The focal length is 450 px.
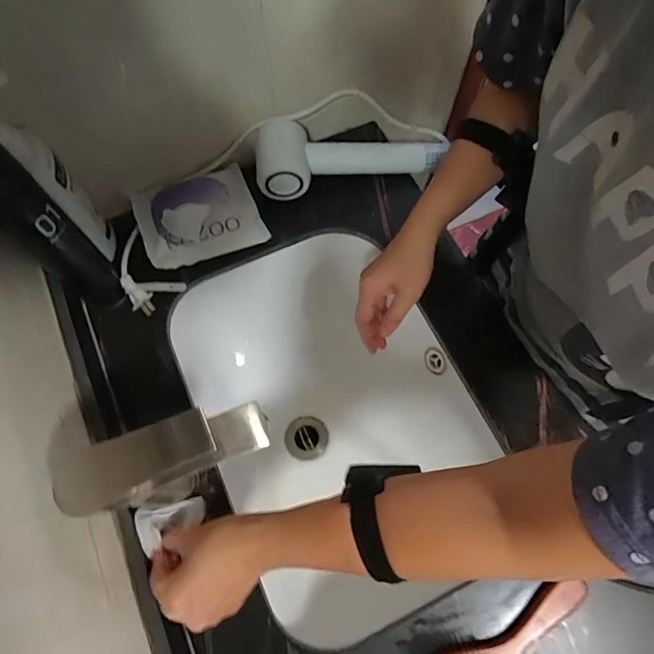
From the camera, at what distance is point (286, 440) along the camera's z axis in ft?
2.10

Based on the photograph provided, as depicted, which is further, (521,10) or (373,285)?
(373,285)

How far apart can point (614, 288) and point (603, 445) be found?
121mm

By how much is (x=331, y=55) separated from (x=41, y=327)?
0.46 metres

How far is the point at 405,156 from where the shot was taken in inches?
23.41

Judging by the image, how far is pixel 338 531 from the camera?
344mm

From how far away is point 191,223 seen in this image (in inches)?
20.99

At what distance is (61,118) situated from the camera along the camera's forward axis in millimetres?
502

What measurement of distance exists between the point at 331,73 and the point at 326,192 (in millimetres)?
142

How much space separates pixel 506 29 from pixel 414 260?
0.21 m

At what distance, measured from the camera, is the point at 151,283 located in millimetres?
554

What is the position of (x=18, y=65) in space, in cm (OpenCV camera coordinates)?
(-29.9, -25.4, 43.0)

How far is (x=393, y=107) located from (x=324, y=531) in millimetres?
579

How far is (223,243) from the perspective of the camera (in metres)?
0.55

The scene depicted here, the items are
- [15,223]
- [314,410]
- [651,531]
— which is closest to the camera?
[651,531]

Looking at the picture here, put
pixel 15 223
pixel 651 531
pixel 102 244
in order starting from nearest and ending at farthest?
pixel 651 531
pixel 15 223
pixel 102 244

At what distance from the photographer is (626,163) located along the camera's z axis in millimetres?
288

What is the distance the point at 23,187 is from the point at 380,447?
1.704 ft

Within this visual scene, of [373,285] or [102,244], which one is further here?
[102,244]

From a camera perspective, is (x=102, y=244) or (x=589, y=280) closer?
(x=589, y=280)

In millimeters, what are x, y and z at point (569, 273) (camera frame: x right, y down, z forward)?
(203, -44, 376)

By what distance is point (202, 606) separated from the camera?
1.182 feet

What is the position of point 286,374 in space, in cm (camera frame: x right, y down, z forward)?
(-5.9, 6.9, 64.2)
